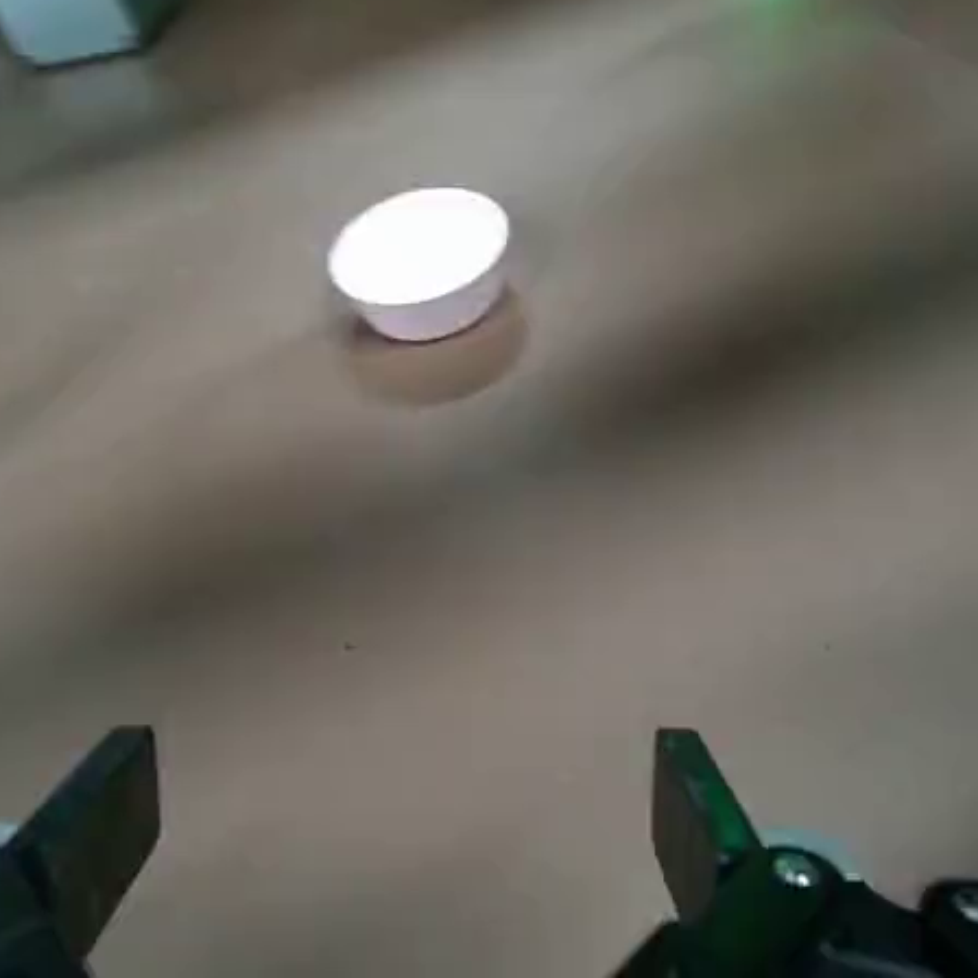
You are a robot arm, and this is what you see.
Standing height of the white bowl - 3.5 centimetres
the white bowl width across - 11.9 centimetres
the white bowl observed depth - 59.0 centimetres
